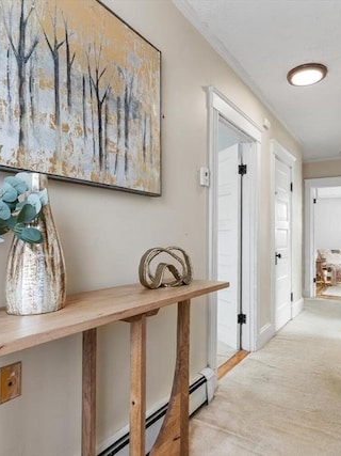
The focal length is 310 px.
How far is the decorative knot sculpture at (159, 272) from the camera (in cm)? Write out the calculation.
Edge pixels: (138, 267), (192, 267)
True size ≈ 22.3 cm
Size in pixels = 192 - 138 = 54 px
Distance = focal length * true size / size in pixels = 310 * 22.3 / 54 = 128.0 cm
